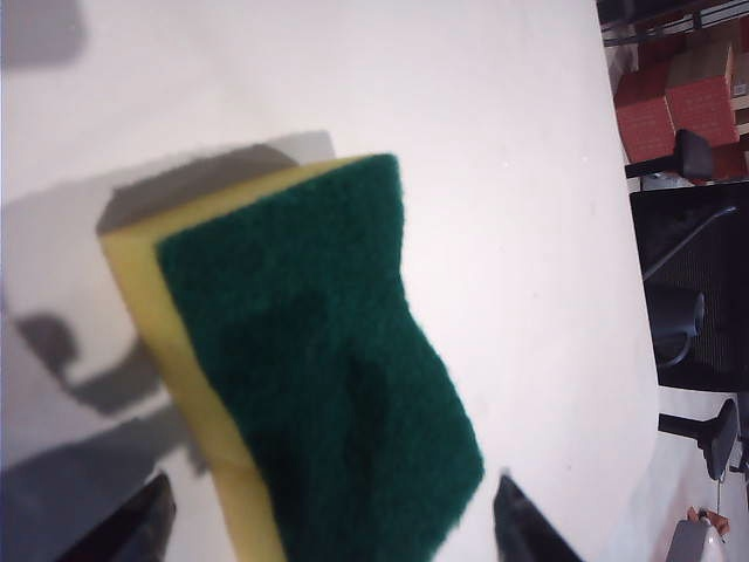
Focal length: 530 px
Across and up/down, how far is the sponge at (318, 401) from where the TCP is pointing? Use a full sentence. Lining the jaws up with the sponge requires a translation of 0.5 cm to the left and 0.0 cm up.
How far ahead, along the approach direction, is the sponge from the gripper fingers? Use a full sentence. In the pointing direction, the distance still to close between the jaws and the sponge is 2.4 cm.
